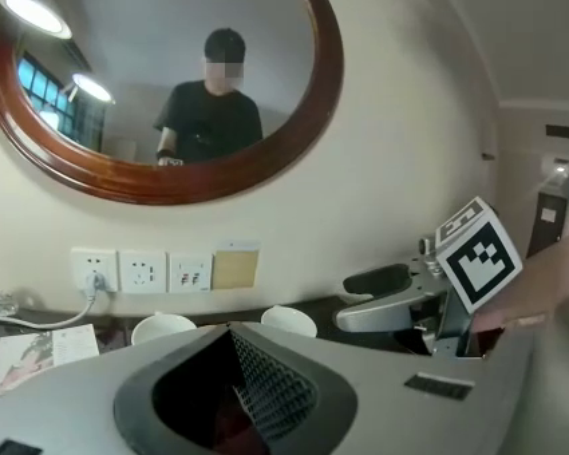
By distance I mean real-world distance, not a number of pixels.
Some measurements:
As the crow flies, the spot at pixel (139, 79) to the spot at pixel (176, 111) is 8.8cm.
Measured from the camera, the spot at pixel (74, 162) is 19.8cm away.
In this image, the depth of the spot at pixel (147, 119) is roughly 25.8cm.
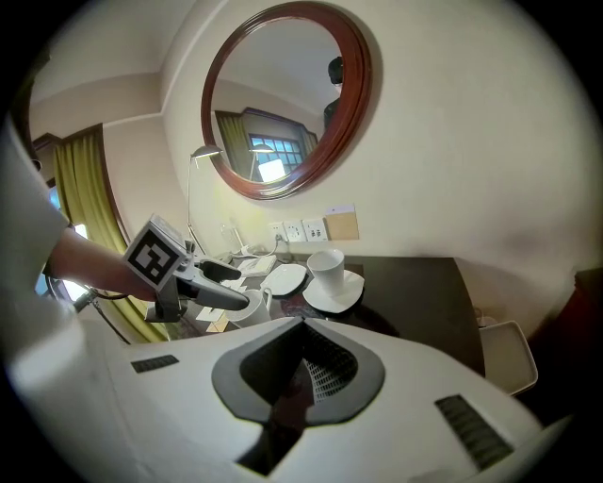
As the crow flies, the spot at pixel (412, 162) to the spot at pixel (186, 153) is 131.7cm.
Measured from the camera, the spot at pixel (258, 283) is 48.0cm away.
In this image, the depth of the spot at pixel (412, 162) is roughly 26.5cm.
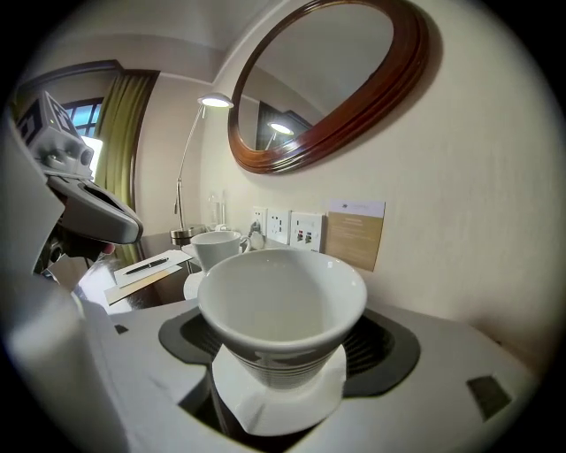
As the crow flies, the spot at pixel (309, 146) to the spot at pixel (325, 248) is 20.9cm.
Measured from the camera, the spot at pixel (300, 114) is 25.2cm away.
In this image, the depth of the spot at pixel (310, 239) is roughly 28.4cm.
